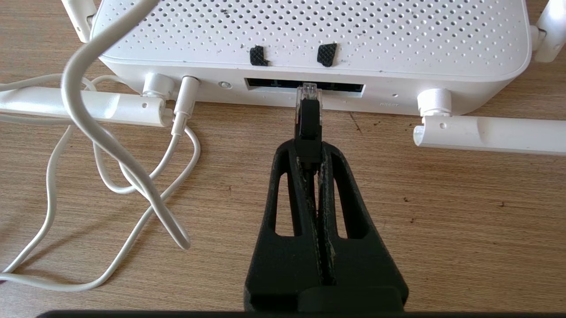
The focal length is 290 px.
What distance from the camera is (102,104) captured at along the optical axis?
0.138 m

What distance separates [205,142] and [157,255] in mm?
66

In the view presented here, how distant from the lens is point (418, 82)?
12.0 cm

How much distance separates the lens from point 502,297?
0.124 m

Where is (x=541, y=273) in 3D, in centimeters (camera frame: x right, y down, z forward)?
(11.3, 4.9, 12.5)

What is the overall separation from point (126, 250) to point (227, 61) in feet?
0.361

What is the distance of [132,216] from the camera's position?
15.7cm

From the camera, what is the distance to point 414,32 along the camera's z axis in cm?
11.9

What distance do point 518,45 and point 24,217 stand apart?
0.862ft

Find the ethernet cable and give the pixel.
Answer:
[308,119]

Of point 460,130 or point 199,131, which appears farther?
point 199,131

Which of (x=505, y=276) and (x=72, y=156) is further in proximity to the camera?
(x=72, y=156)

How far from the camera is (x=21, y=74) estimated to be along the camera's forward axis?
19.4 centimetres

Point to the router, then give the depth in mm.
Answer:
[310, 26], 125 mm

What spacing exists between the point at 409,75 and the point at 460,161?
0.196ft

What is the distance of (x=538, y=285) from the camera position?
0.408 ft

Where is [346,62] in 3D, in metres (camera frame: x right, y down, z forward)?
(0.026, -0.042, 0.120)

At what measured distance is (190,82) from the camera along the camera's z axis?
5.40 inches
